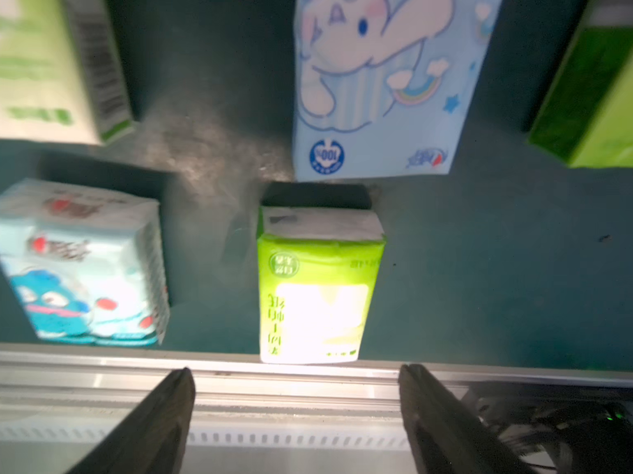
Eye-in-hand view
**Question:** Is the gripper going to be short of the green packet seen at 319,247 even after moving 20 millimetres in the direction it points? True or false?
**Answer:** True

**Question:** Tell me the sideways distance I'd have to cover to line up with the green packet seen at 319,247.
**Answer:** Around 0.4 inches right.

